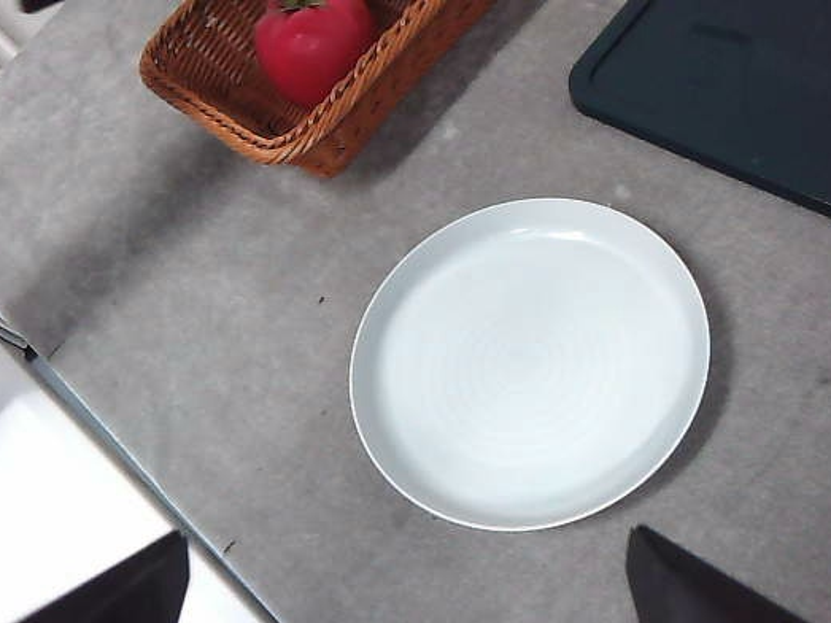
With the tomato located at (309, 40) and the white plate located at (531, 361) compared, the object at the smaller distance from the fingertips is the white plate.
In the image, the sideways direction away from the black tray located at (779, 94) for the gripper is left.
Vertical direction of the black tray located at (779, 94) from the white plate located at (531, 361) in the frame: up
